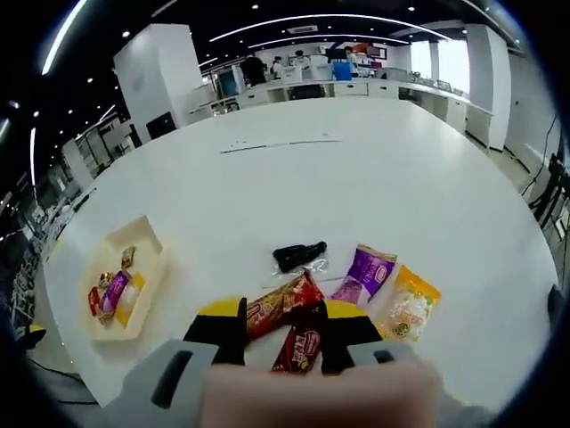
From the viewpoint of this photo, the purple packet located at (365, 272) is 14.4 cm away.
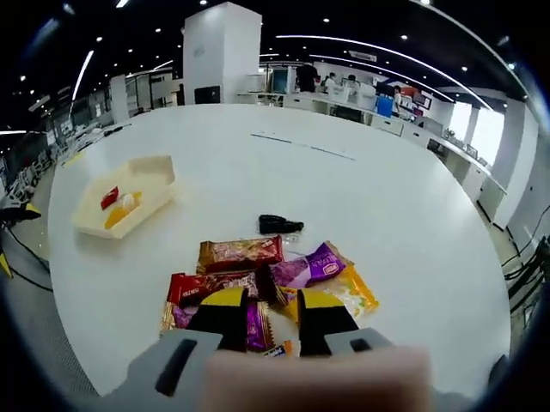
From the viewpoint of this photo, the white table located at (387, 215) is 23.6 cm away.
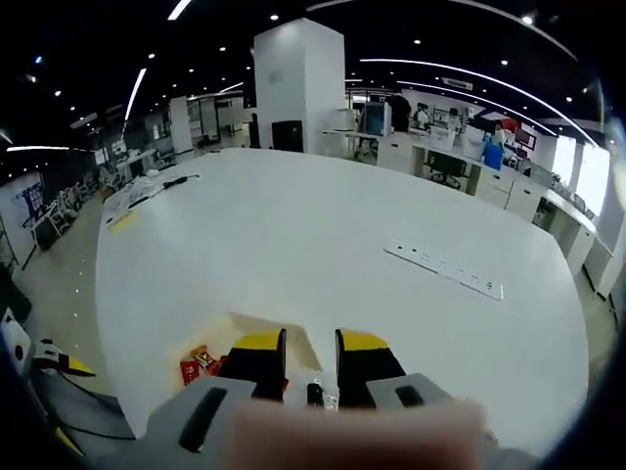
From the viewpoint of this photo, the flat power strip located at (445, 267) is 36.5 cm away.
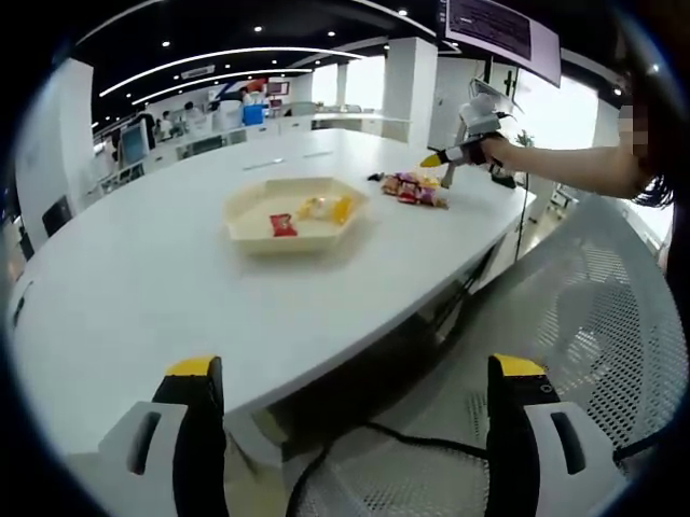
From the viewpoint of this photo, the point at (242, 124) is 200.5 cm away.
